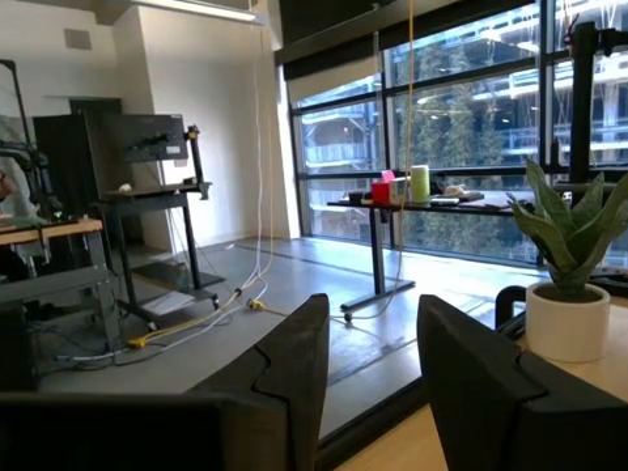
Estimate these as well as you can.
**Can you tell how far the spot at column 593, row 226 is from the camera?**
45.5 centimeters

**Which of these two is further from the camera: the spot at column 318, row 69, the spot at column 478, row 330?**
the spot at column 318, row 69

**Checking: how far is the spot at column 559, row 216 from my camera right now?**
48.5 centimeters

